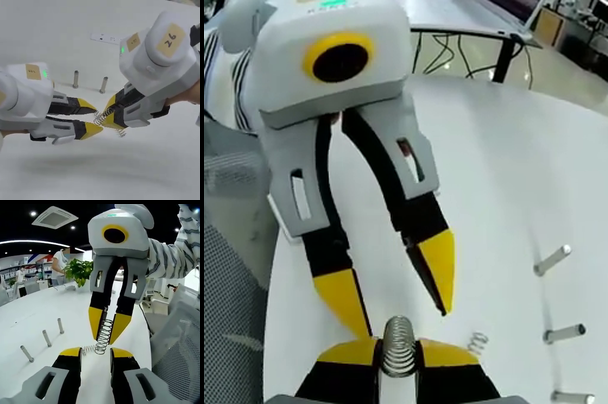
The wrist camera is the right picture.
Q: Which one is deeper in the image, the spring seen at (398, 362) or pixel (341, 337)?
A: pixel (341, 337)
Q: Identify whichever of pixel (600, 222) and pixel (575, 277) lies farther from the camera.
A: pixel (600, 222)
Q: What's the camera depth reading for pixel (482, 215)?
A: about 297 millimetres
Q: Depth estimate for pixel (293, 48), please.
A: about 71 millimetres
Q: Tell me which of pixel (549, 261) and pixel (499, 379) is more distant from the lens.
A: pixel (549, 261)
